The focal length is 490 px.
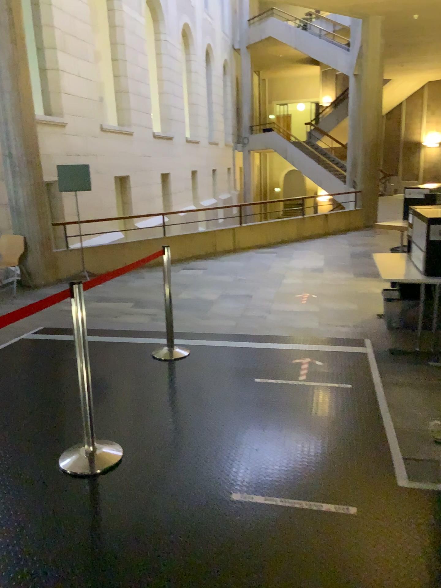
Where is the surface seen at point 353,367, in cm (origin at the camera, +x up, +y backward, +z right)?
(-66, -403, 111)

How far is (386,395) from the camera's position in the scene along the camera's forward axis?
3594 mm

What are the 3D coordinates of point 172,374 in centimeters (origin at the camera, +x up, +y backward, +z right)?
(-71, -401, -39)

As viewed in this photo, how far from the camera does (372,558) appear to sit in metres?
1.94

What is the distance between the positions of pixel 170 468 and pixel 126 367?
170cm

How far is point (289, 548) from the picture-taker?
2.02m

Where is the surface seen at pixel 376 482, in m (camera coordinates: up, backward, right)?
(-0.98, -2.47, 0.79)

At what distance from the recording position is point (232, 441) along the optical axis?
114 inches

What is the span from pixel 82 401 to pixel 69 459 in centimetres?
30

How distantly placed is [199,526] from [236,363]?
6.97ft

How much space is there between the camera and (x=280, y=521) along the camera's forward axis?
2.18m

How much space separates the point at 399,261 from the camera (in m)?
4.78

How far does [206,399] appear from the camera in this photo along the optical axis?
137 inches

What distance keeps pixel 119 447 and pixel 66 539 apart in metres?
0.75

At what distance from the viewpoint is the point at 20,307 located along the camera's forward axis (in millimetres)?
2197

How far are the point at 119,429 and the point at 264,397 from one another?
105 centimetres

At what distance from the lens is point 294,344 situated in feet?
15.4

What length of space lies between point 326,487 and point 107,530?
1.06 m
